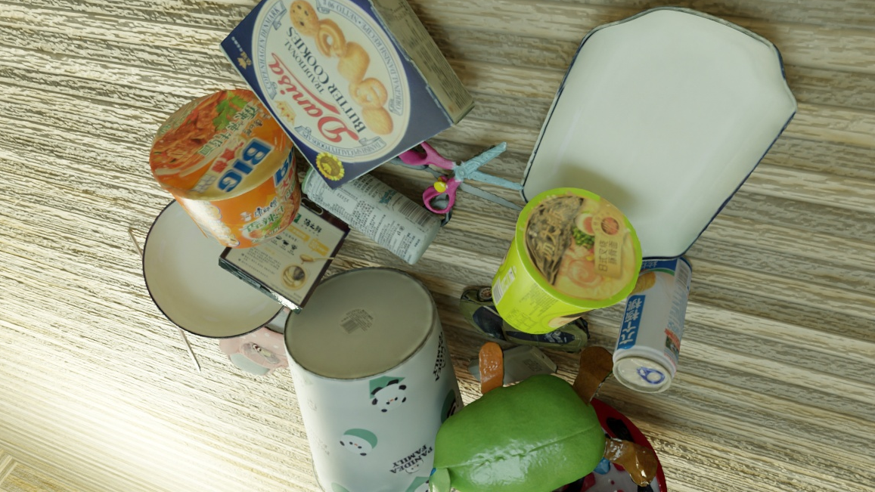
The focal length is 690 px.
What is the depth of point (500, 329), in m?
0.79
